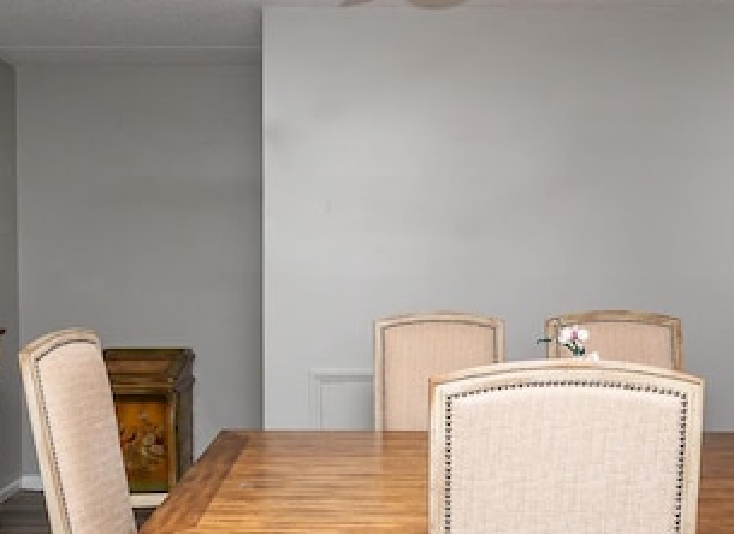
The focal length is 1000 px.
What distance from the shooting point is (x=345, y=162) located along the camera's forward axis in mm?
4499

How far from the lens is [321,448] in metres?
2.80

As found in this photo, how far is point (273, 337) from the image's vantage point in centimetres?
449

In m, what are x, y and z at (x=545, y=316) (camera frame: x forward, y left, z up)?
(4.55, -0.79, -0.22)

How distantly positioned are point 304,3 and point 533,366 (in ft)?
10.2

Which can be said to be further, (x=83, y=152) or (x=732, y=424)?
(x=83, y=152)

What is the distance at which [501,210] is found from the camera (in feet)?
14.9

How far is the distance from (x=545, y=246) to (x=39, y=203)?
111 inches

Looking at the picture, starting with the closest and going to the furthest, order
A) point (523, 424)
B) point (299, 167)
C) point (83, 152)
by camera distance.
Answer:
point (523, 424), point (299, 167), point (83, 152)

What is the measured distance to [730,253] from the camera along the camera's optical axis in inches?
180

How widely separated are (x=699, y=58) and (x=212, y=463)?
3092mm

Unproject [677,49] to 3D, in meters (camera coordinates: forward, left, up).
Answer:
(4.58, -1.36, 0.96)

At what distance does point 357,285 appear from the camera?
4.50m

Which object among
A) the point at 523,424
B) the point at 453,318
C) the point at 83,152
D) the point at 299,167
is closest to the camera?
the point at 523,424

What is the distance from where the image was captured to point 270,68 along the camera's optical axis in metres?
4.45

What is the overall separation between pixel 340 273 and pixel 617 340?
57.5 inches

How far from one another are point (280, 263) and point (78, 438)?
236 cm

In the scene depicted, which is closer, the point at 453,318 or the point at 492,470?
the point at 492,470

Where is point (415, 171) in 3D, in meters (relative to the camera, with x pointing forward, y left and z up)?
(4.52, -0.21, 0.42)

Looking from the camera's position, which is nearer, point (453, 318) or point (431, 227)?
point (453, 318)

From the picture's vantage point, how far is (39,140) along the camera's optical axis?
5550mm

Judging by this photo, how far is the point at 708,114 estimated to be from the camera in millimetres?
4581

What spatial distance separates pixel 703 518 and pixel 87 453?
52.0 inches
